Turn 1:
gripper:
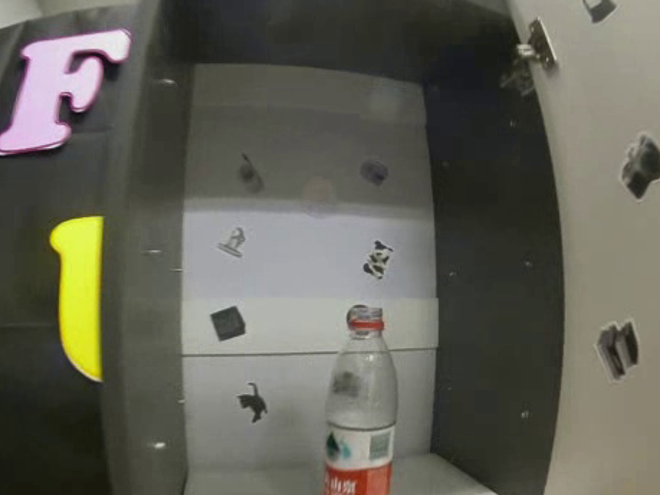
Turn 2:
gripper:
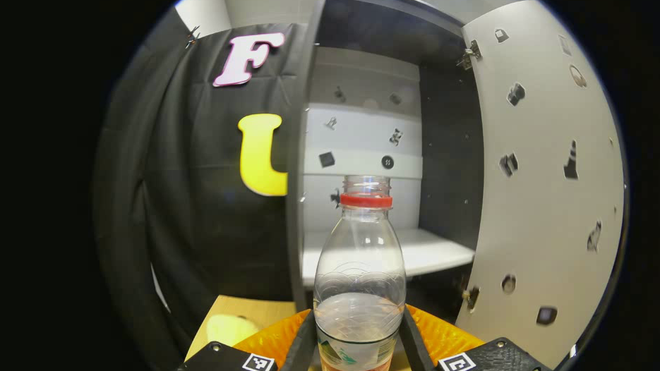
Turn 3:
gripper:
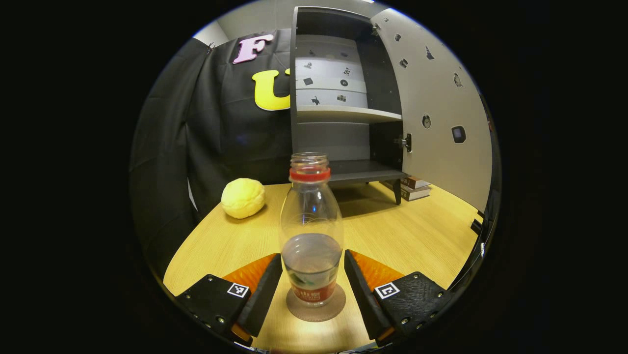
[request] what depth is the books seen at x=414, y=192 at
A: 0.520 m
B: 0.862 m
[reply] A
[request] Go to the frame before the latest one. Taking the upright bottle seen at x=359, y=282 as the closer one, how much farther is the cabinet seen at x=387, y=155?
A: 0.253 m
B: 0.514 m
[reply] B
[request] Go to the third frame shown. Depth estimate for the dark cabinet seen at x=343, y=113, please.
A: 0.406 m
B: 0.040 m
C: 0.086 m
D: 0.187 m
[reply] A
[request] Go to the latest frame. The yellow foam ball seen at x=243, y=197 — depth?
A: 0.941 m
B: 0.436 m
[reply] B
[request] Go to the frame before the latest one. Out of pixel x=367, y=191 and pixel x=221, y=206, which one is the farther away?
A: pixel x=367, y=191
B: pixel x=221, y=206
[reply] B
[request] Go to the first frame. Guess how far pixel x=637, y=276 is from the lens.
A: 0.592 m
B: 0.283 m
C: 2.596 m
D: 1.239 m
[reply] B
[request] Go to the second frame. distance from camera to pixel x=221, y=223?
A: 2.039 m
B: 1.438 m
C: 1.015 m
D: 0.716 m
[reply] D
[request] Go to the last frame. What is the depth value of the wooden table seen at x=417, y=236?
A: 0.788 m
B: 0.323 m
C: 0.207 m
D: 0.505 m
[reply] B
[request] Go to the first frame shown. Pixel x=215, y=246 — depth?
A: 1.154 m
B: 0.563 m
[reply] B
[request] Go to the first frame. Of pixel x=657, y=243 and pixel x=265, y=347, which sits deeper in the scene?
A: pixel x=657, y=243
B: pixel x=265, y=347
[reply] B
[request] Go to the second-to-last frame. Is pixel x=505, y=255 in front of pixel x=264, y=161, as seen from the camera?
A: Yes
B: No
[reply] A
